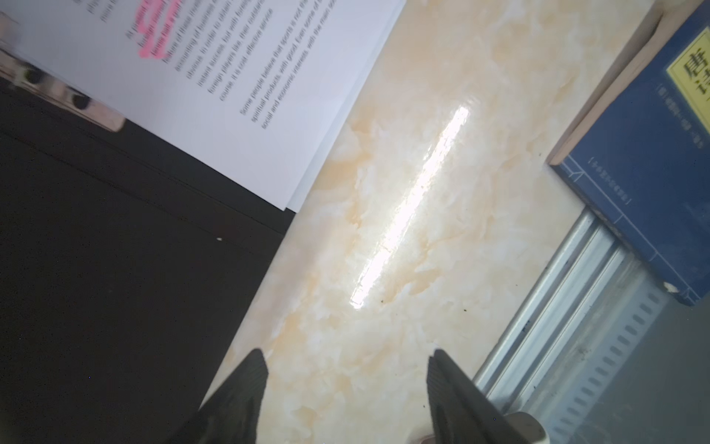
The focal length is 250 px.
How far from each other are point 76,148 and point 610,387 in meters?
0.446

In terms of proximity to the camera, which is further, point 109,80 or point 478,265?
point 478,265

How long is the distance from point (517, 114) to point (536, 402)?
23.4 cm

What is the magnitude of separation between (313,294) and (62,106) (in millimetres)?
170

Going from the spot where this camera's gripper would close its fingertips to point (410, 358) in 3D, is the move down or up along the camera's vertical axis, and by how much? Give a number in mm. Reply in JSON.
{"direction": "down", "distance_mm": 51}

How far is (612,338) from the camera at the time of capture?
0.222 m

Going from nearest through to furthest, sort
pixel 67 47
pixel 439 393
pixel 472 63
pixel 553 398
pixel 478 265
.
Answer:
pixel 439 393, pixel 67 47, pixel 472 63, pixel 478 265, pixel 553 398

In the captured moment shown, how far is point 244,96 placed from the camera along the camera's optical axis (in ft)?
0.464

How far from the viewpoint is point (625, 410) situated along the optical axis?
0.792 ft

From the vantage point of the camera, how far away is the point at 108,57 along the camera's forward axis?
0.128 metres

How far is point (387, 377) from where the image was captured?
0.652 ft

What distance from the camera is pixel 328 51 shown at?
14.4 cm

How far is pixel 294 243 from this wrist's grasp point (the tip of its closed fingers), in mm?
88

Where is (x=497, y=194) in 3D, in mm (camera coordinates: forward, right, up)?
(183, 111, 18)

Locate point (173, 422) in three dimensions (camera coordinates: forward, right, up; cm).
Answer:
(17.6, -12.2, -13.3)

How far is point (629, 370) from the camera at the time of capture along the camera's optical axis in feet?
0.761

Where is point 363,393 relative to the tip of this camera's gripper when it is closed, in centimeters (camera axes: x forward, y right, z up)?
(10.4, 1.5, -7.7)

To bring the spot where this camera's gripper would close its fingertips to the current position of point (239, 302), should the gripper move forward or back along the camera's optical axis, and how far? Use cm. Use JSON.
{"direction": "forward", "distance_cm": 7.2}

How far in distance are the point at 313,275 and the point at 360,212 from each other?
52 millimetres

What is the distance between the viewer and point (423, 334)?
0.643 feet

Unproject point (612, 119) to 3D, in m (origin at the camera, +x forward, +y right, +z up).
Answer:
(0.171, 0.184, 0.066)

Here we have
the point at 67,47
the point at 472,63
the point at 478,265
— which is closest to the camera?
the point at 67,47

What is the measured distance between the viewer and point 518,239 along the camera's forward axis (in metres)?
0.193

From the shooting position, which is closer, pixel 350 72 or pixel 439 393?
pixel 439 393

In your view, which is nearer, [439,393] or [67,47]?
[439,393]

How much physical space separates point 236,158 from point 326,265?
86 millimetres

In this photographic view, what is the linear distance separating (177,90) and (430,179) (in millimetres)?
160
